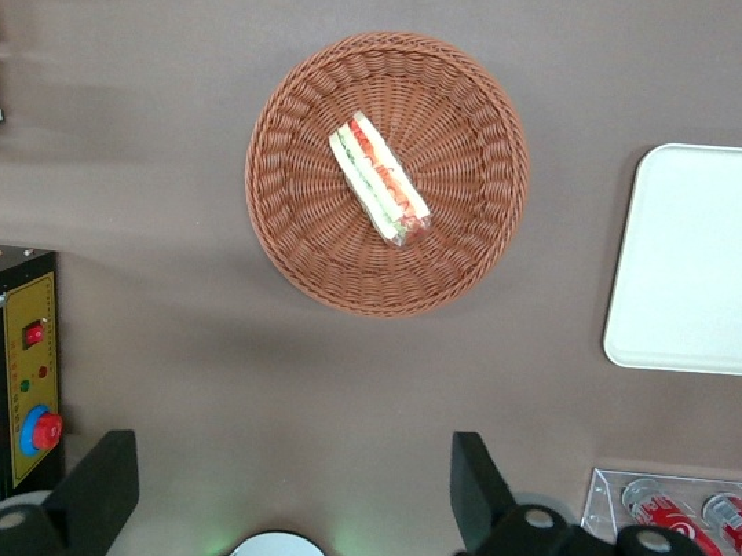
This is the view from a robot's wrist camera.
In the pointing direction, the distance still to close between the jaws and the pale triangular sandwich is 36.8 centimetres.
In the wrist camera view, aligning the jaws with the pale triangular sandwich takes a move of 5.5 centimetres to the right and 8.0 centimetres up.
